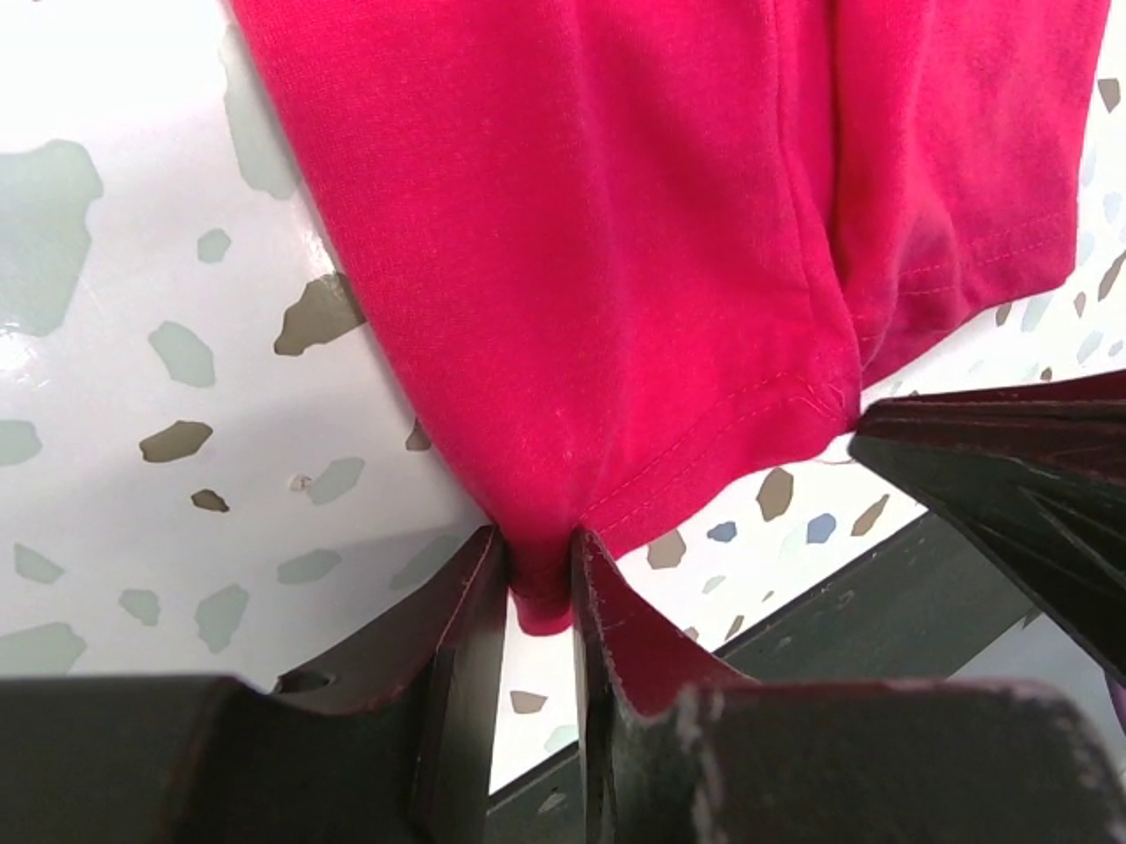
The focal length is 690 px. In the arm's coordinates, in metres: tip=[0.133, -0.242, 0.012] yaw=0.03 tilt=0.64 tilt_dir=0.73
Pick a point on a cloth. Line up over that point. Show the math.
Cloth: at (639, 232)
Spot straight below the gripper: (536, 540)
Offset right in the picture ≈ 0.025 m
Offset up in the picture ≈ 0.063 m
Picture right, in the arm's axes = (cos(yaw), sin(yaw)) = (cos(0.03), sin(0.03)) = (1.000, 0.030)
Picture up, in the arm's axes = (-sin(yaw), cos(yaw)) = (-0.030, 1.000)
Move = offset right × picture right + offset up × picture up = 0.025 × (1.000, 0.030) + 0.063 × (-0.030, 1.000) = (0.023, 0.064) m
Goal = tip + move = (0.133, -0.242) + (0.023, 0.064) = (0.156, -0.178) m
Distance to move = √(0.023² + 0.064²) = 0.068 m
Lined up before the move (within 0.02 m)? 0.068 ≥ 0.02, so no
